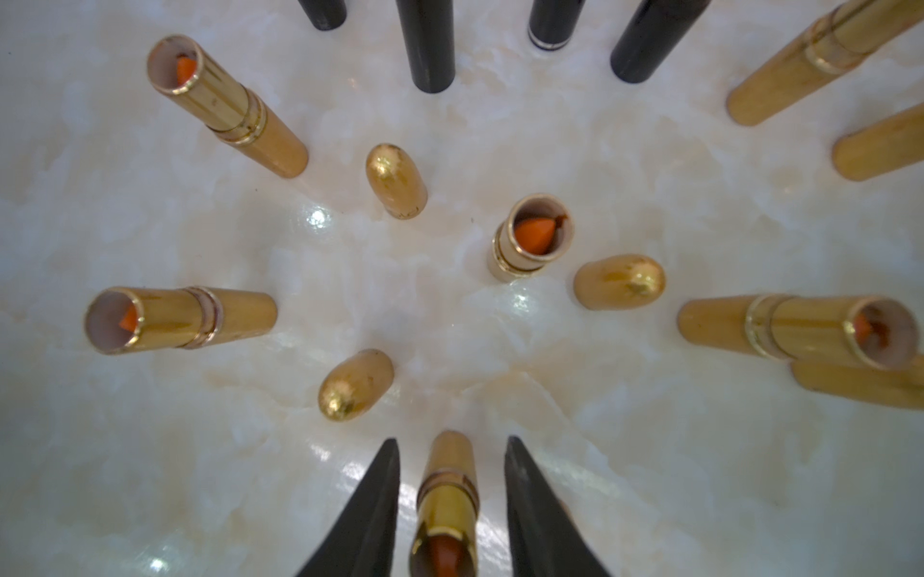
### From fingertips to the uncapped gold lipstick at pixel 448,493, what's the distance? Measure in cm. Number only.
0.9

